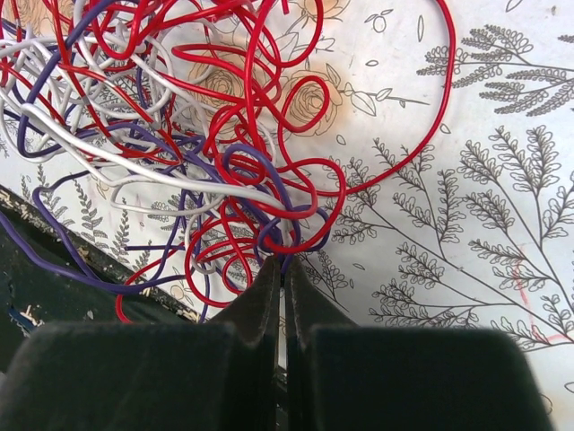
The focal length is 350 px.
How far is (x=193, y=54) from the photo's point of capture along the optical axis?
0.157m

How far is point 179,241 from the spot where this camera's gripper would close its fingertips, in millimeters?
60

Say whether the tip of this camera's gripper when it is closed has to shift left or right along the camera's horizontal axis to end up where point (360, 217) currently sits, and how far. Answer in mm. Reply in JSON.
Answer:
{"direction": "right", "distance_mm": 30}

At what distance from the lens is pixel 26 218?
0.250 meters

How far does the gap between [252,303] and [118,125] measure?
111mm

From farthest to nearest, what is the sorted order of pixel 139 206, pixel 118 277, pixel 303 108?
pixel 118 277 > pixel 139 206 > pixel 303 108

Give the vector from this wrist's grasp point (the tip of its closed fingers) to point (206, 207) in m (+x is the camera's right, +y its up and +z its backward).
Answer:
(-0.033, 0.024, -0.001)

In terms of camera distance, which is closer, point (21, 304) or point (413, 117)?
point (413, 117)

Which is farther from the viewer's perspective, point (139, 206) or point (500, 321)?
point (139, 206)

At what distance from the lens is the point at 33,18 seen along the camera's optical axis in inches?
7.83

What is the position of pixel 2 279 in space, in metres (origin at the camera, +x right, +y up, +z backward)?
(-0.208, -0.044, -0.254)

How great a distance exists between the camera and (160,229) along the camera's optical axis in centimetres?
18.2

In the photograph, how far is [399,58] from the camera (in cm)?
12.6

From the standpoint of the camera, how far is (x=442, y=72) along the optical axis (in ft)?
0.397

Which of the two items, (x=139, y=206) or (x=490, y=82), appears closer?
(x=490, y=82)

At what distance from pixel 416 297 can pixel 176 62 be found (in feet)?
0.485

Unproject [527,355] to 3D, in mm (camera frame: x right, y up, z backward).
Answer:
(84, -48, -122)

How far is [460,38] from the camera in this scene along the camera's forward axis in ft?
0.385

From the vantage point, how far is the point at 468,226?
124 millimetres

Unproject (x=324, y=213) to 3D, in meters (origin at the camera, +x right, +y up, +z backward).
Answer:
(0.015, 0.002, -0.142)

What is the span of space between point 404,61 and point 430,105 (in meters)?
0.018

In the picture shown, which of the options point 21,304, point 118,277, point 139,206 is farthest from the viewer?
point 21,304

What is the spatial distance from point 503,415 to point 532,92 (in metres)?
0.117

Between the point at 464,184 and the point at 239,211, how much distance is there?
0.085 meters

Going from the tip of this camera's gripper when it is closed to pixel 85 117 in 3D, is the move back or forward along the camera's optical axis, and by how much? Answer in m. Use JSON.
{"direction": "forward", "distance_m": 0.044}

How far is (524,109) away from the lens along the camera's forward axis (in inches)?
4.45

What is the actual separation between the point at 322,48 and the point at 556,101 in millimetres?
81
